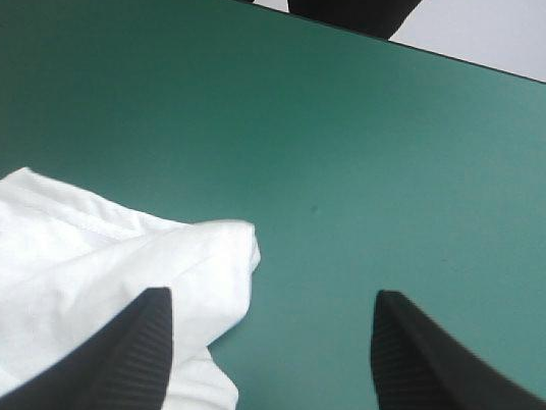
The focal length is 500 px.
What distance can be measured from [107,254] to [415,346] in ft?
0.70

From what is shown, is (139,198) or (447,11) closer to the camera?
(139,198)

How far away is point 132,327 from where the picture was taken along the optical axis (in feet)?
0.32

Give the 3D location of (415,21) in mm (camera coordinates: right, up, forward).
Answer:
(319, 411, 1130)

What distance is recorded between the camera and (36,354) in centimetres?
25.5

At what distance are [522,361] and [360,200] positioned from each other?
12.7cm

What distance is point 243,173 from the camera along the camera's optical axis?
1.018 feet

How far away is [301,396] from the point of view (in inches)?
10.50

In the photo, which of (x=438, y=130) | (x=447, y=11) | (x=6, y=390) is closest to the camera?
(x=6, y=390)

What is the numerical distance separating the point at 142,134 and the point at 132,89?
3.3 centimetres

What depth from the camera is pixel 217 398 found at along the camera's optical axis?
0.814 ft

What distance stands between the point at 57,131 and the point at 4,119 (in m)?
0.03

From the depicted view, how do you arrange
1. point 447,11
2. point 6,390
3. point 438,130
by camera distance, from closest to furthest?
point 6,390 < point 438,130 < point 447,11

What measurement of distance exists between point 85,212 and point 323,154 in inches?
5.86

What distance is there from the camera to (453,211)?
0.32 metres

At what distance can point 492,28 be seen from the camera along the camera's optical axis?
1.16m

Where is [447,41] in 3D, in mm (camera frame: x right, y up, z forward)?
(390, 365, 1127)

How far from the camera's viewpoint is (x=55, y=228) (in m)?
0.28

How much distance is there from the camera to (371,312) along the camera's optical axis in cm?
28.8

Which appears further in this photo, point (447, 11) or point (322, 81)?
point (447, 11)

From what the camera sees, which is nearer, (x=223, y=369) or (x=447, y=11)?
(x=223, y=369)

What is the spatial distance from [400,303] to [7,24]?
1.077 feet

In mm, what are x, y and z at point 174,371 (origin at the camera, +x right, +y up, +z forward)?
(-48, -82, 250)
